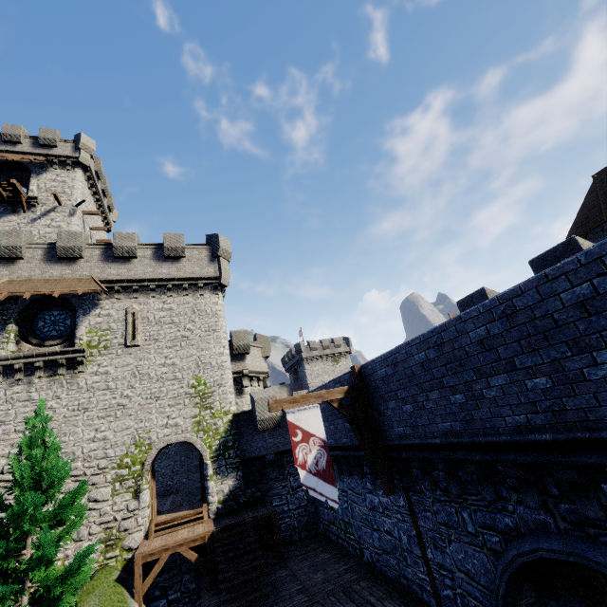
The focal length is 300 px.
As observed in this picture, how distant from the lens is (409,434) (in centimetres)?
847

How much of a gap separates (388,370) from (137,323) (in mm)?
16126

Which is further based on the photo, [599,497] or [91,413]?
[91,413]

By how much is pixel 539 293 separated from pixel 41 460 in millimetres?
13078

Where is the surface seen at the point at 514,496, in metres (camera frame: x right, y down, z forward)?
(4.36, 3.99, 6.27)

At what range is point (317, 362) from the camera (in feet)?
185

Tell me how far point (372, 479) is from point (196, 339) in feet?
44.3

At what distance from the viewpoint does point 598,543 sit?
4957mm

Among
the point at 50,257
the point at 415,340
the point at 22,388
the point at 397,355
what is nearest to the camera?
the point at 415,340

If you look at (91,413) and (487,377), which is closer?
(487,377)

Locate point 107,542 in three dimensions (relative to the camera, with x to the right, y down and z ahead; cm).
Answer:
(-914, 1113, 1416)

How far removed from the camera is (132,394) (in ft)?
56.9

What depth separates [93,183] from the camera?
30.6m

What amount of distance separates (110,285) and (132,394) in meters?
6.96

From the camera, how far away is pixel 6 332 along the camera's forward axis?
1656 centimetres

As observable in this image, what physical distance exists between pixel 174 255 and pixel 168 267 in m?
0.97

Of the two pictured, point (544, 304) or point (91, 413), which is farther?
point (91, 413)

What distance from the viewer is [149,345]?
736 inches

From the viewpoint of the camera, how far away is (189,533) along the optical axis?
46.0ft

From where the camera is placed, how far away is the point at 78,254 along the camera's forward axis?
18938 mm

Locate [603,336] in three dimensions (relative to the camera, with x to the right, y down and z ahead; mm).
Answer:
(4331, 472, 4379)

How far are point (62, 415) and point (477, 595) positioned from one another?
1900 cm

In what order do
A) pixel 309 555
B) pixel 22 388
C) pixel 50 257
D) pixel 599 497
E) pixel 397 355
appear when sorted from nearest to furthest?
1. pixel 599 497
2. pixel 397 355
3. pixel 309 555
4. pixel 22 388
5. pixel 50 257
